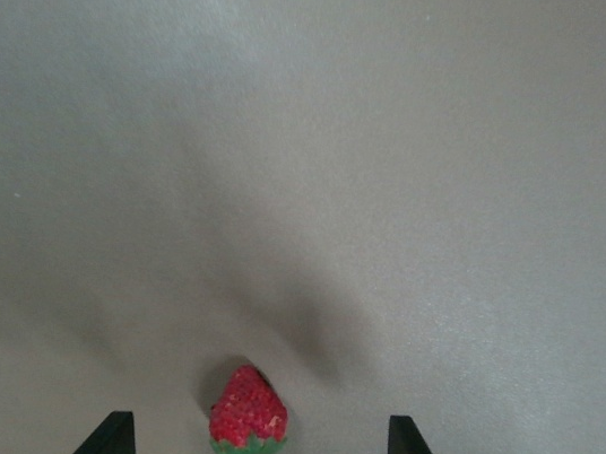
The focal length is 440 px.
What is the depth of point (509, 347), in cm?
18.6
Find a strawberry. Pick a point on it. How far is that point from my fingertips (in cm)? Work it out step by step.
Where the fingertips would meet: pixel (262, 440), depth: about 16.4 cm
Strawberry: pixel (249, 413), depth: about 17.2 cm
Forward = object depth - fingertip depth = 17.2 - 16.4 = 0.8 cm
Right of the fingertips: about -0.5 cm
Down from the fingertips: about -0.8 cm
Distance = sqrt(forward^2 + right^2 + down^2) = sqrt(0.8^2 + (-0.5)^2 + (-0.8)^2) = 1.2 cm
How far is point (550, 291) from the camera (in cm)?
18.2
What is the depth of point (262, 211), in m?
0.181
